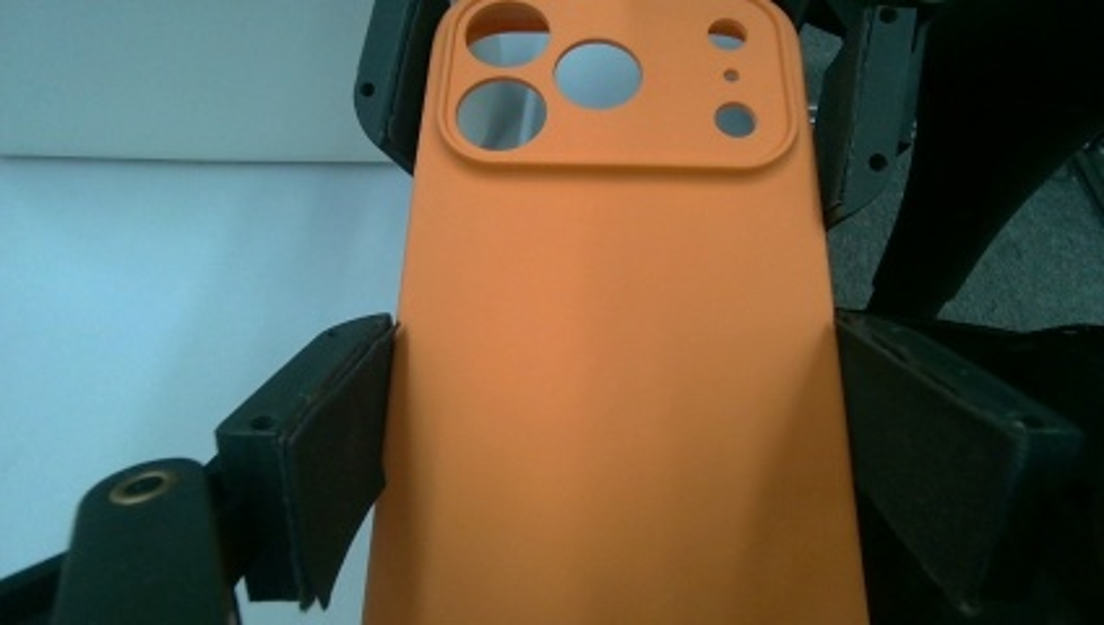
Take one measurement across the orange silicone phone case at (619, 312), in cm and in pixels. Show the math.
Real span: about 6.8 cm
Edges: (399, 312), (831, 312)
Span in pixels = 831 - 399 = 432 px
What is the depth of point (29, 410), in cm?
21.4
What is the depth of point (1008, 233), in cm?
102.6
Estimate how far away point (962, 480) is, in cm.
6.1
